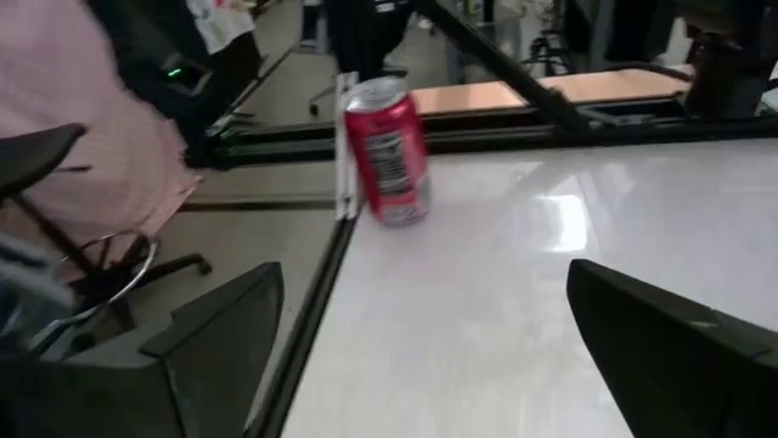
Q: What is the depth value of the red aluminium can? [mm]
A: 314
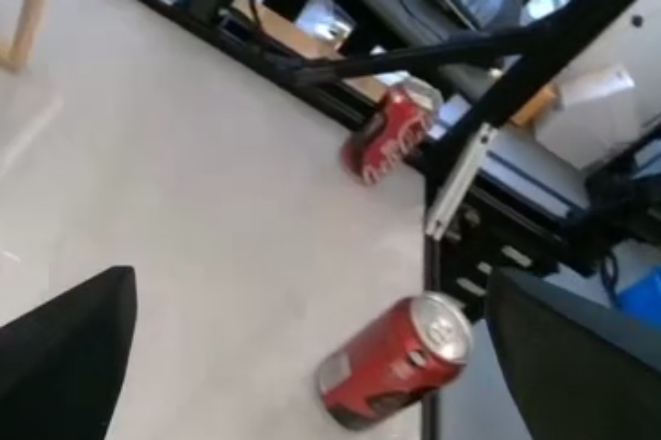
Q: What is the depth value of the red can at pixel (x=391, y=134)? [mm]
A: 640
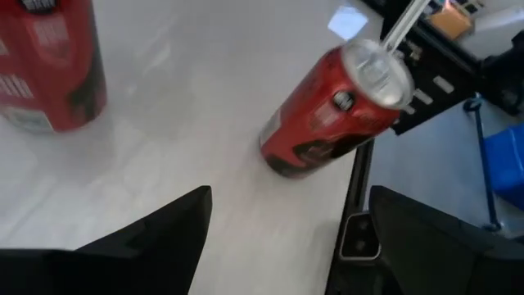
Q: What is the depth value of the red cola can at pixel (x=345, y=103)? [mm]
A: 157
